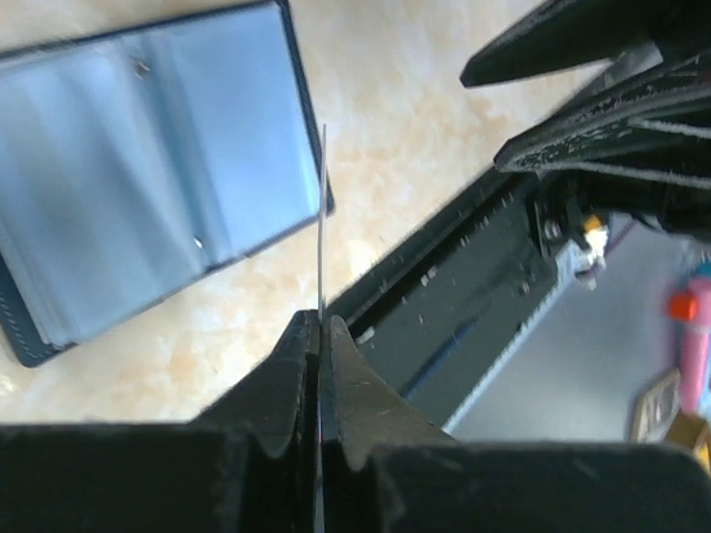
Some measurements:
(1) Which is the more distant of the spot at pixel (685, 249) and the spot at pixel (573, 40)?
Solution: spot at pixel (685, 249)
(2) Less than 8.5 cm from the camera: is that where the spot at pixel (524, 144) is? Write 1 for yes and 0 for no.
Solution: 0
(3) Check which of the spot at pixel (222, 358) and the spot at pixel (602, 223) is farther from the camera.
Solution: spot at pixel (602, 223)
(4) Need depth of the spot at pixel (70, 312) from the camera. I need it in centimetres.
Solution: 19.6
